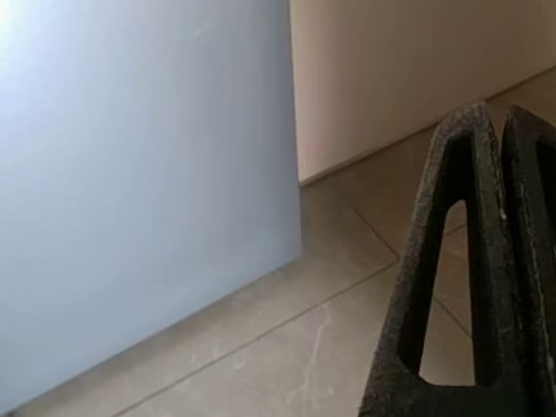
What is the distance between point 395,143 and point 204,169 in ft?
1.57

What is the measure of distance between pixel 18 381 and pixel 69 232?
24.7 cm

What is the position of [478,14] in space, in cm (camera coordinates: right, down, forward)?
(32.2, -31.1, 129.3)

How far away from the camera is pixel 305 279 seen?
1.30m

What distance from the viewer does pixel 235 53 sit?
38.82 inches

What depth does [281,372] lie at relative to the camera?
1208 millimetres

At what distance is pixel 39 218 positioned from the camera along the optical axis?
39.26 inches

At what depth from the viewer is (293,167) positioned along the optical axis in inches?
46.12

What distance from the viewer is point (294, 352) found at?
1227 millimetres

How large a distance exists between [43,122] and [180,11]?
0.18 meters

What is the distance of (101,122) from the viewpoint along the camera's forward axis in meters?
0.95

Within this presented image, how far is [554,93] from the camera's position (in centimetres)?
153.4

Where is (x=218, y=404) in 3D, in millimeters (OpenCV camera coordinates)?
(-75, 267, 1185)

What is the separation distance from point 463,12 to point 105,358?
733 mm

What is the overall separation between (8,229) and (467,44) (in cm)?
75.0

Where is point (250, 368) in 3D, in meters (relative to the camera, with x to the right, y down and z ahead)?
(-0.032, 0.225, 1.216)

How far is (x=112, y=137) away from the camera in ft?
3.19
